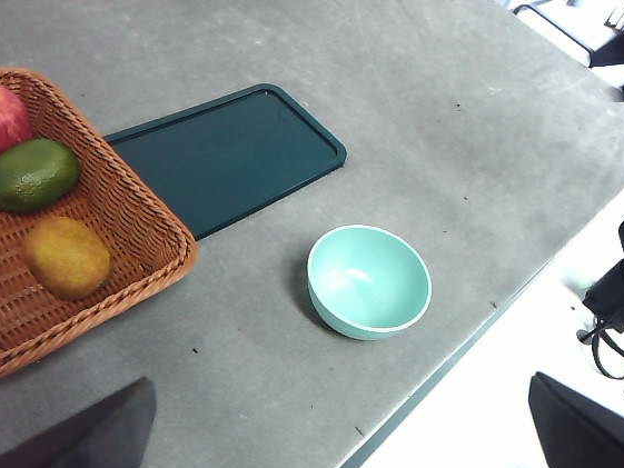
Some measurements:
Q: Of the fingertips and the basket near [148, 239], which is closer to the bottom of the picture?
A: the fingertips
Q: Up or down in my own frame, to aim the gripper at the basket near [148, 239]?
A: down
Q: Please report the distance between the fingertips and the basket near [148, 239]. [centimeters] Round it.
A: 37 cm
